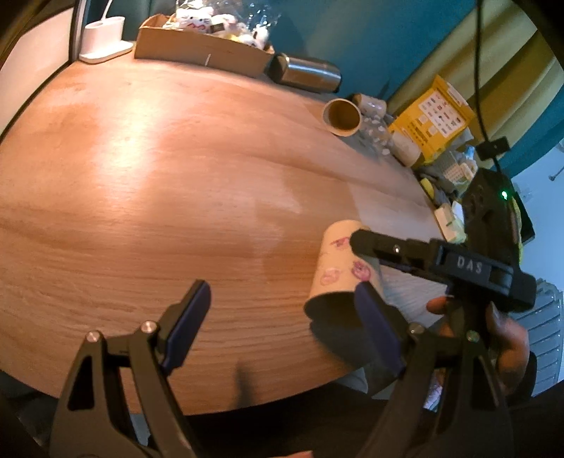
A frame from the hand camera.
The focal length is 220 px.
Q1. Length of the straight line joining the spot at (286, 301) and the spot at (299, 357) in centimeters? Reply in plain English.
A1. Around 5.1 cm.

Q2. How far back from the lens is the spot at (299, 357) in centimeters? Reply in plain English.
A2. Estimated at 15.7 cm.

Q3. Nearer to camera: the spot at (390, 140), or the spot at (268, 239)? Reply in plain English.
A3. The closer one is the spot at (268, 239).

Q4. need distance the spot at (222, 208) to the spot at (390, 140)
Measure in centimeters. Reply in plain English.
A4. I get 38.7 cm.

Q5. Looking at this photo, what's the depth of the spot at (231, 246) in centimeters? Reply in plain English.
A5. Estimated at 17.6 cm.

